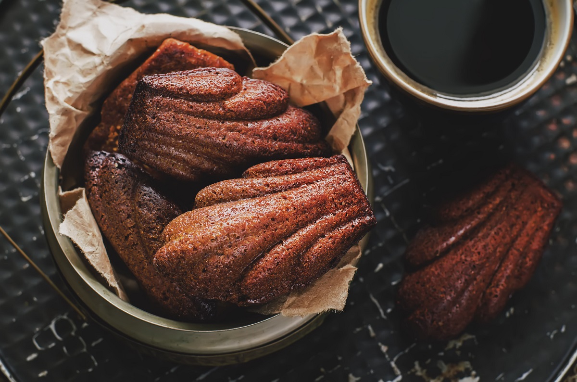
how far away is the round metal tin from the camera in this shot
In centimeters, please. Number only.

29.7

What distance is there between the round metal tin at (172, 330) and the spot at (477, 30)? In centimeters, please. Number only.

18.4

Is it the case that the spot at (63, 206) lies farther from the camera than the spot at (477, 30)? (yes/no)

no

